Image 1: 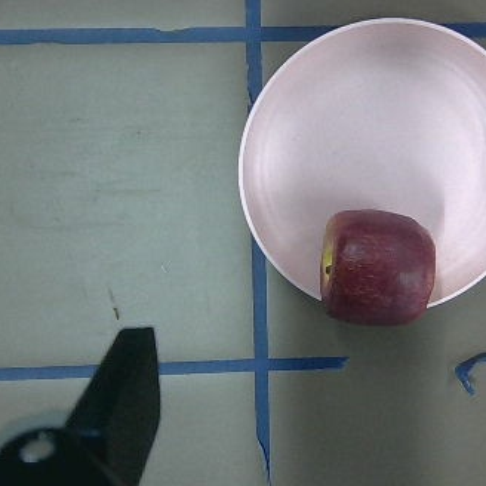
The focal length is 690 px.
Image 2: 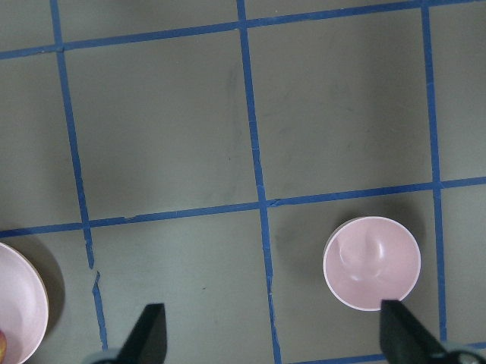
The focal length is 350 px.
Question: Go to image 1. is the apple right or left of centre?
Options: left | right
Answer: right

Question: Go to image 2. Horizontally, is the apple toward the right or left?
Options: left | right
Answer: left

